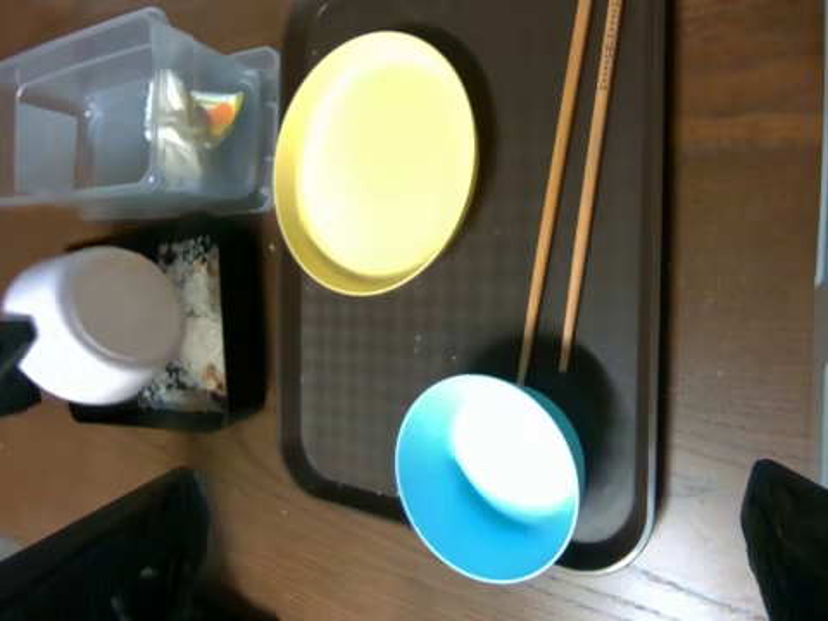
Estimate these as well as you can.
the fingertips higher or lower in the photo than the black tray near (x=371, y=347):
lower
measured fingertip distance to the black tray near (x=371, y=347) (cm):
32.9
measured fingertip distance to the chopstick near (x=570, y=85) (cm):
29.6
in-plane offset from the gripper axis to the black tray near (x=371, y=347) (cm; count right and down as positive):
-7.1, 12.9
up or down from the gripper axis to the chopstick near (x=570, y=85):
up
